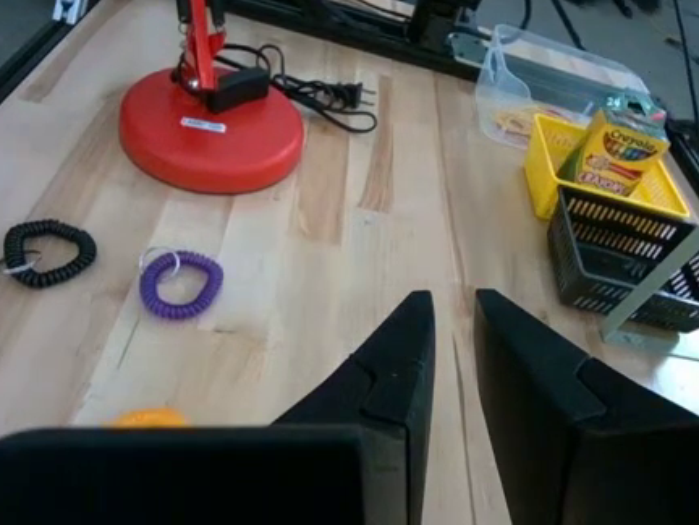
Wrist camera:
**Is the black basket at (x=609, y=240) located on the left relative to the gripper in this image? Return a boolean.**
False

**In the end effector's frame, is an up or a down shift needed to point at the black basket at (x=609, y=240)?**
Down.

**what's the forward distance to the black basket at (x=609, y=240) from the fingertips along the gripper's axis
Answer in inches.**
Approx. 15.0 in.

